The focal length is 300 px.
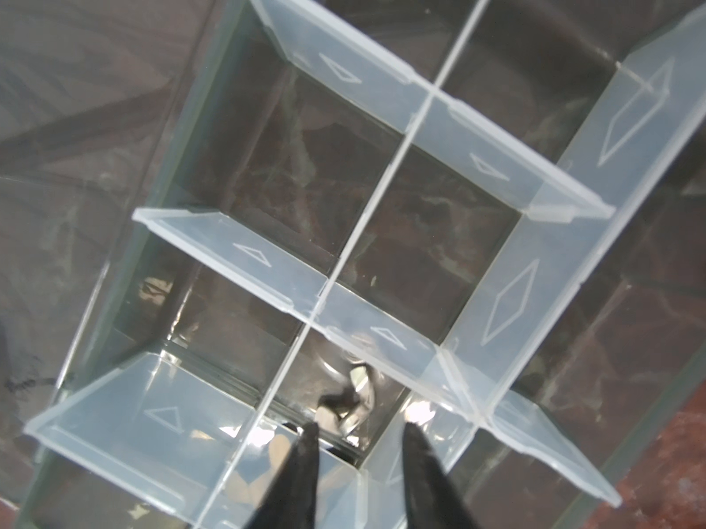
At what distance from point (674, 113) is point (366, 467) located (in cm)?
18.1

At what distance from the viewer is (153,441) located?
11.3cm

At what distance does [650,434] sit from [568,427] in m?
0.059

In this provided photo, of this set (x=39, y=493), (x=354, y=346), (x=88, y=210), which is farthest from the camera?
(x=88, y=210)

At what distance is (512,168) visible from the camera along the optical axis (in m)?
0.097

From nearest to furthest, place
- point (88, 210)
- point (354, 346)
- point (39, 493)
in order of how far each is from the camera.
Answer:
point (354, 346), point (39, 493), point (88, 210)

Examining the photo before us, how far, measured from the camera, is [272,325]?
15.7 centimetres

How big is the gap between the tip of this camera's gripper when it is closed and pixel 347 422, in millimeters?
71

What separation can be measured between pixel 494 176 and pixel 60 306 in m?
0.222

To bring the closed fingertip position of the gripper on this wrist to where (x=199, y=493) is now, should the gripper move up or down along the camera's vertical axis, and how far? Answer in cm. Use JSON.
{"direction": "down", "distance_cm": 2.5}

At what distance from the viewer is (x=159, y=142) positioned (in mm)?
146

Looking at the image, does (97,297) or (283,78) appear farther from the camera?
(97,297)

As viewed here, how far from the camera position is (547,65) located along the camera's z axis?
133 mm

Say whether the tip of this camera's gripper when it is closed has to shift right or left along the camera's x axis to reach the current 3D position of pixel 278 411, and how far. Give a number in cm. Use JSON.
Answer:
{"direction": "left", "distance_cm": 4.1}

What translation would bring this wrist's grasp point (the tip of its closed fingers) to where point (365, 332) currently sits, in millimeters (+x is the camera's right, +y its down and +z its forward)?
(4, -27, 19)

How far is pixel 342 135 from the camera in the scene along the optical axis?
0.461ft

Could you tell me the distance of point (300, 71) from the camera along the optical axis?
136mm

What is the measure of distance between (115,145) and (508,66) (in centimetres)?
18.7

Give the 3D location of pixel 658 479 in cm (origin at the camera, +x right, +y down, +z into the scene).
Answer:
(17.0, 11.2, 16.2)

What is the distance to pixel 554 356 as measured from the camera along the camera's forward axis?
0.503 feet

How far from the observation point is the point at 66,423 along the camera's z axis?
10.3 cm

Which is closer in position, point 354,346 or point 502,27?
point 354,346

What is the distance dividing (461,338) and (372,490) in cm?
7.9

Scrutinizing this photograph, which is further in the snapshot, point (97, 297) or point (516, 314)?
point (97, 297)

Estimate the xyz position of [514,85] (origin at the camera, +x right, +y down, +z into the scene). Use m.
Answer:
(0.073, -0.076, 0.135)

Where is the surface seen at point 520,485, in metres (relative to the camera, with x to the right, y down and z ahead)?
(0.094, 0.116, 0.165)

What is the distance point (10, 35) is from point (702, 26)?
10.77 inches
